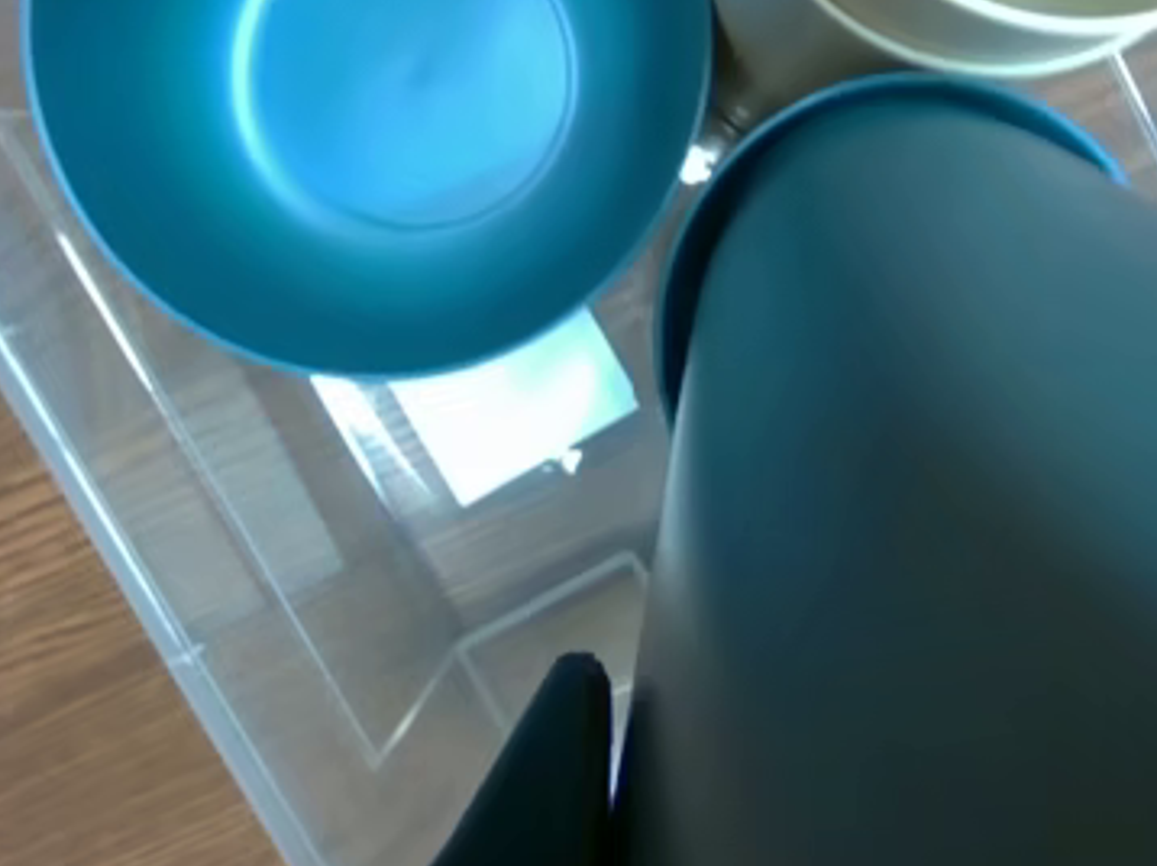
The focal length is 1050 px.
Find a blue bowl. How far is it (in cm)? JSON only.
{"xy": [370, 21], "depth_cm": 31.8}
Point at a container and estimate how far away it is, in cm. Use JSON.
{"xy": [379, 538], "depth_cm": 36.6}
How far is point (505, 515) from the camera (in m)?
0.366
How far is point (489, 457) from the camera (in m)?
0.360
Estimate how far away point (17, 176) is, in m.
0.258
